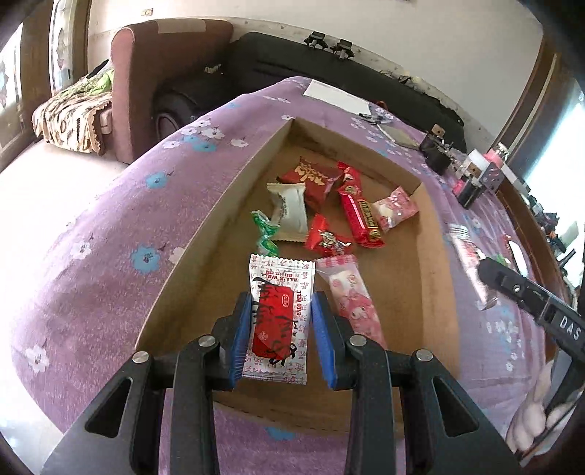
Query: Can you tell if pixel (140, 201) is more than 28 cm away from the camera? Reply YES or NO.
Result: NO.
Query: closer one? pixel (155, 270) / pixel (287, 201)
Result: pixel (155, 270)
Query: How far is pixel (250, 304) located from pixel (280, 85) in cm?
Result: 53.0
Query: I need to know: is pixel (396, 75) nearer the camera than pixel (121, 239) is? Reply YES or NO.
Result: NO.
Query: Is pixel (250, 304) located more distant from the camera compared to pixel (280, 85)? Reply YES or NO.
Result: NO.
